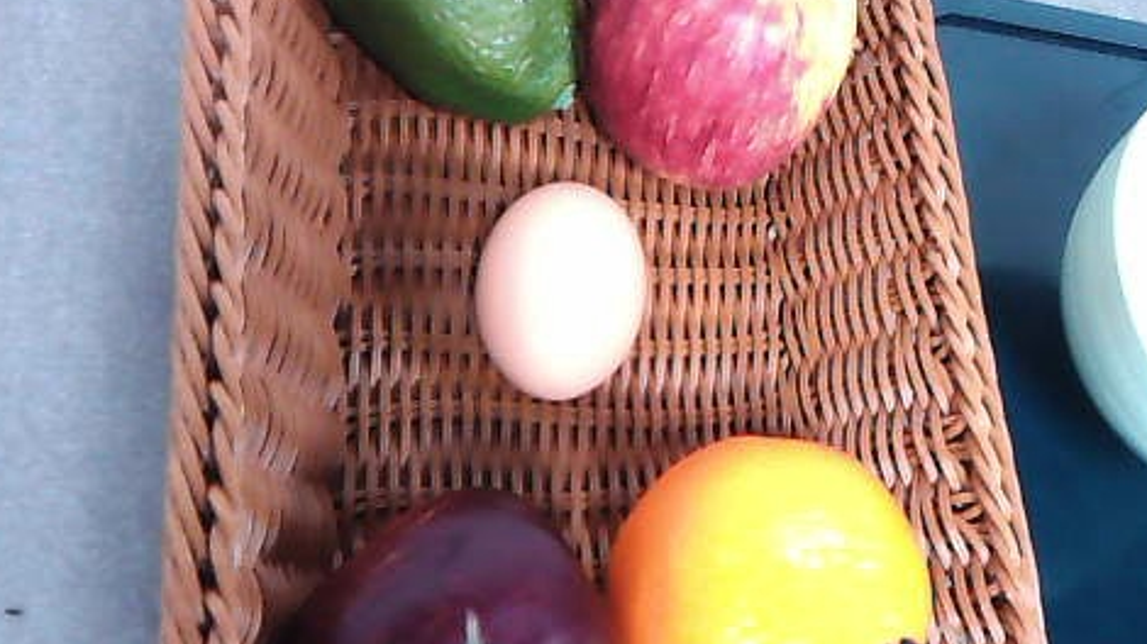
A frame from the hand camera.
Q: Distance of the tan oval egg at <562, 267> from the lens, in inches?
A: 10.7in.
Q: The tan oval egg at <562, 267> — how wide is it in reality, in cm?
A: 4.2cm.
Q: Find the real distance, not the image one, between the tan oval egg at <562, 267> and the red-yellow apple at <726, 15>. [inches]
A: 2.9in.
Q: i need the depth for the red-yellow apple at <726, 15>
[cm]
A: 27.6cm.
